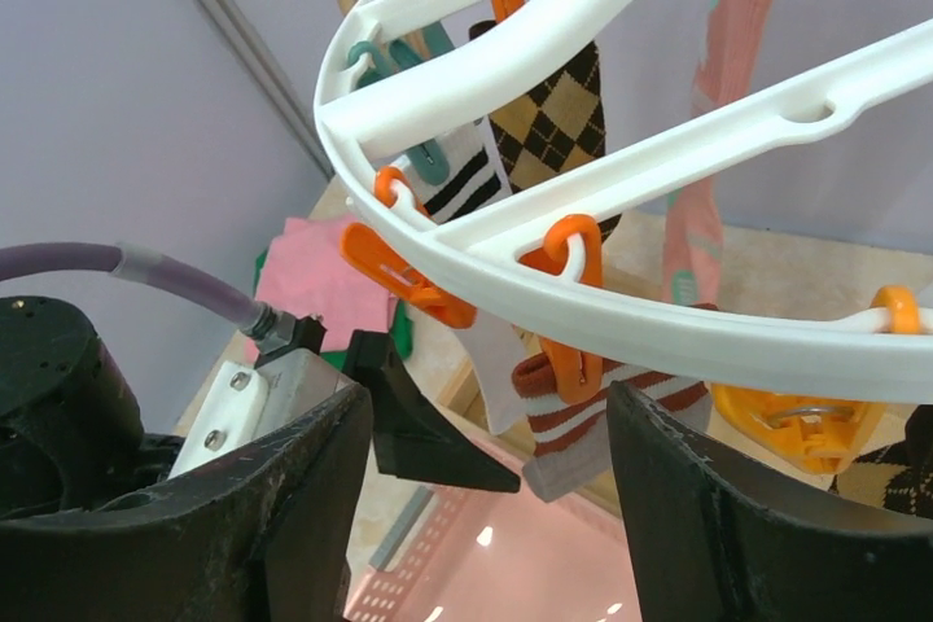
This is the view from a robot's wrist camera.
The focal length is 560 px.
When listing objects in order starting from the image's right edge, does the orange clip near 367,253 come after or before the gripper? -> after
If I crop the image to keep only what lies left of the gripper, will the orange clip near 367,253 still be in the crop? -> yes
